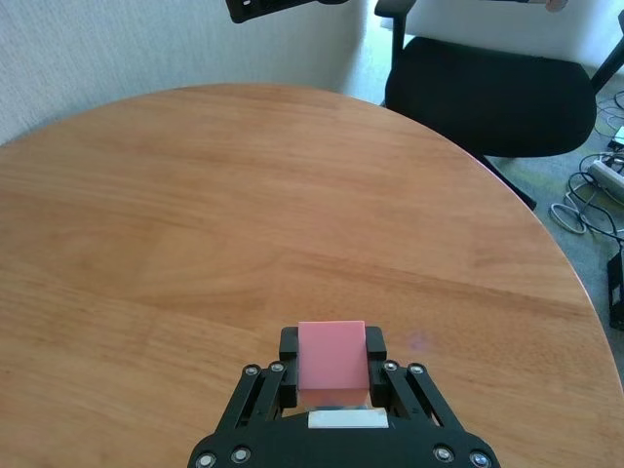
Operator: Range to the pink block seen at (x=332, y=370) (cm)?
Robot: 15.9 cm
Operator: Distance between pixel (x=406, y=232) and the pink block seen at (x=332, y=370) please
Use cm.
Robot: 19.0 cm
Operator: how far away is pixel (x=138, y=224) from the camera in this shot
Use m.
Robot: 0.335 m
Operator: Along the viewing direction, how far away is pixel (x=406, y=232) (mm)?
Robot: 324 mm
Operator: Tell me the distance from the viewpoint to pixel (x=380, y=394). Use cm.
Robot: 14.3 cm
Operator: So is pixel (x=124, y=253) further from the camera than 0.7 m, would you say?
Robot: no
